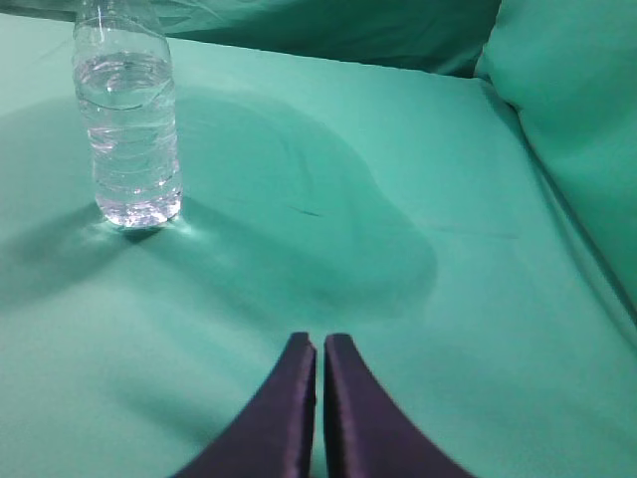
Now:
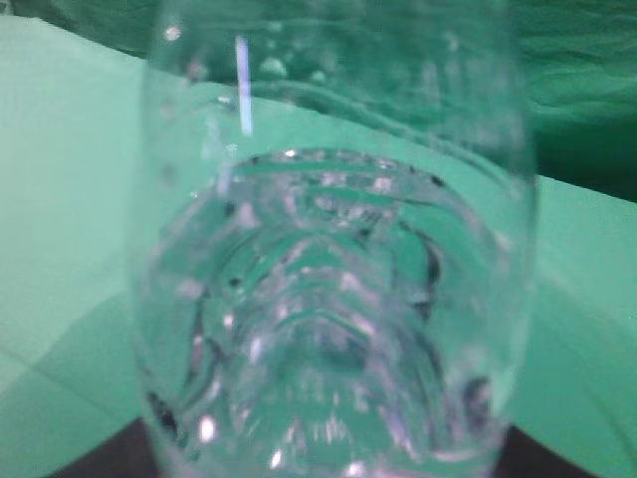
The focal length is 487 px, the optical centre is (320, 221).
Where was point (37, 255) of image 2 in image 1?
out of view
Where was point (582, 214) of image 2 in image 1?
[273, 63]
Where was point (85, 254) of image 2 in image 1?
out of view
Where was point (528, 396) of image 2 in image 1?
[233, 133]
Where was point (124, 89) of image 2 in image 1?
out of view
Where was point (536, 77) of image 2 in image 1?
out of view
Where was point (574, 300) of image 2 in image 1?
[262, 98]
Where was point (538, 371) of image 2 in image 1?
[240, 124]
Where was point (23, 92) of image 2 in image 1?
out of view
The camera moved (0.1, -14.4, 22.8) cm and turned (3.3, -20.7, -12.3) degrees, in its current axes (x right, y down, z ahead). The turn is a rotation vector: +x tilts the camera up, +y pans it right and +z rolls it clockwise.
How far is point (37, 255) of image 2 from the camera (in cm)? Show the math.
Match in image 1: out of view, so can't triangulate
Depth ≈ 30.5 cm
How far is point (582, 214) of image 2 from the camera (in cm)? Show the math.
Match in image 1: (273, 63)
Lens distortion: small
With the camera's turn undone = (273, 63) rotated by (-3.3, 20.7, 12.3) degrees = (484, 100)
Disparity in y = 100 − 214 = -114 px
Pixels from centre = 100 − 221 = -121 px
Depth = (focal length × move down − pixels from centre × move ahead) ÷ disparity = (487 × (-14.4) − (-121) × 22.8) ÷ (-114) = (-7012.8 − (-2758.8)) ÷ (-114) = -4254 ÷ (-114) = 37.3 cm
